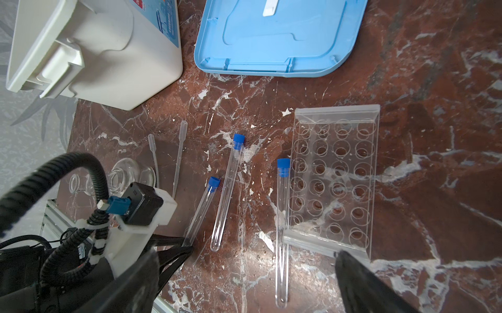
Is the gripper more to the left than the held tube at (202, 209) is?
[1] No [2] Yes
[1]
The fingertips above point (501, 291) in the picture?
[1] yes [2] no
[1]
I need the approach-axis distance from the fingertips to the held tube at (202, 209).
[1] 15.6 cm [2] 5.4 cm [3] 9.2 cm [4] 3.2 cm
[1]
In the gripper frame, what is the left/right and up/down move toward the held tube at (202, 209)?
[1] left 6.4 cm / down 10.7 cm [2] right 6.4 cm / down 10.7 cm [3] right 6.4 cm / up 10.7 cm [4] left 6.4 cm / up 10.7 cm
[1]
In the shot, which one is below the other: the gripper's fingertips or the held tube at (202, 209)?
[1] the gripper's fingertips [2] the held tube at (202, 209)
[1]
